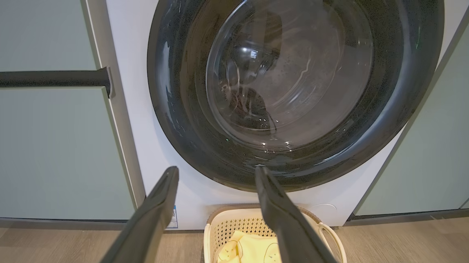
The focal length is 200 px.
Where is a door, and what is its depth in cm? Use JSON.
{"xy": [398, 102], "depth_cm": 34.7}
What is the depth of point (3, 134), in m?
0.397
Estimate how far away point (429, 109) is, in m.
0.402
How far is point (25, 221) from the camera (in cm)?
65.5
